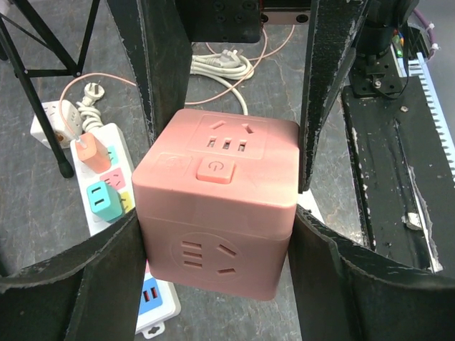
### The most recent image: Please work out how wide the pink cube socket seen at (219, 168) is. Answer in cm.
5.6

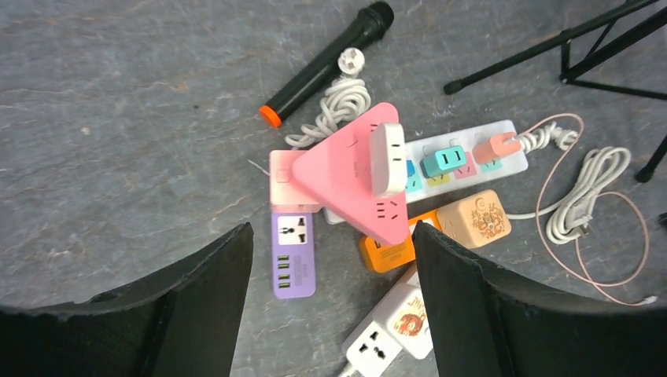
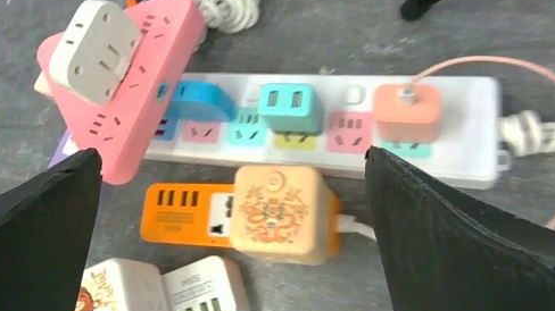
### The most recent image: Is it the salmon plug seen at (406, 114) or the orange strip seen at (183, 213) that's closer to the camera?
salmon plug

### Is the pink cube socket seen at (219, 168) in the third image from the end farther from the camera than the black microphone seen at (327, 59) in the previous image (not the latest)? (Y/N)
N.

